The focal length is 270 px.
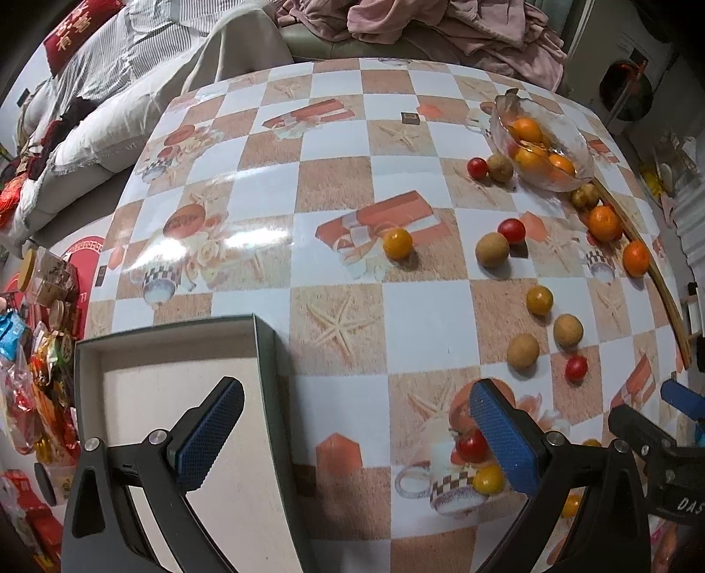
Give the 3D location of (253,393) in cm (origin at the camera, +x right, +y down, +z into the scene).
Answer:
(-7.0, 6.4, 17.0)

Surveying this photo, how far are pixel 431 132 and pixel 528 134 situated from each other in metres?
0.11

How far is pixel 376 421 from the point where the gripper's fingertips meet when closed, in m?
0.06

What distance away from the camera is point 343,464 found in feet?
0.51

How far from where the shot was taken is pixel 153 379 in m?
0.17

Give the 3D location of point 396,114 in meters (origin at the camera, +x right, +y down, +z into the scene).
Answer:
(0.046, -0.206, 0.247)

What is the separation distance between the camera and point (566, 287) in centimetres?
18.5

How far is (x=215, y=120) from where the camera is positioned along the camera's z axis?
0.27 meters

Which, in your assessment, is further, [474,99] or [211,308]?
[474,99]

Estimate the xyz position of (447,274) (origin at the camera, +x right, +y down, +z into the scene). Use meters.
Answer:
(0.068, -0.019, 0.192)

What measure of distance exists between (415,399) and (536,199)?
0.719ft

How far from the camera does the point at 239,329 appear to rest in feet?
0.56

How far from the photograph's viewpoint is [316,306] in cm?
18.9

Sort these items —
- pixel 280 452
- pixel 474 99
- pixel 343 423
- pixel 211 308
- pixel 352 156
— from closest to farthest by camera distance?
pixel 280 452 < pixel 343 423 < pixel 211 308 < pixel 352 156 < pixel 474 99

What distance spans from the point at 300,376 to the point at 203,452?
10.6 centimetres

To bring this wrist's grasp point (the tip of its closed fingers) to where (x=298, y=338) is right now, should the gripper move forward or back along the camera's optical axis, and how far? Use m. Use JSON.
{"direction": "forward", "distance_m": 0.052}

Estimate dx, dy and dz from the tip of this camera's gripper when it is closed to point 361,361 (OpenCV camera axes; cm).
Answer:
(0.5, 0.5, 4.6)

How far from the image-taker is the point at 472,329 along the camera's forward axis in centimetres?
17.9

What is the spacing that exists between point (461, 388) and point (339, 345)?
0.290 feet

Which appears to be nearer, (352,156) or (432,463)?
(432,463)

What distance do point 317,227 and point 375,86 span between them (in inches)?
9.05

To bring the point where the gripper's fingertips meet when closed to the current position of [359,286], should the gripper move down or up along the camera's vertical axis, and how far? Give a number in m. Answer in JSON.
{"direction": "up", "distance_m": 0.045}

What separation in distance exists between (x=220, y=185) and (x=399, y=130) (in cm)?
19.0

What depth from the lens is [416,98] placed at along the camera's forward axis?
25.8 cm

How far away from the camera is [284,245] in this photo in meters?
0.20

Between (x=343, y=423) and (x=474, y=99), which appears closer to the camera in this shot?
(x=343, y=423)

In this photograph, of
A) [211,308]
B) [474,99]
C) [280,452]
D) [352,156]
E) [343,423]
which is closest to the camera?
[280,452]
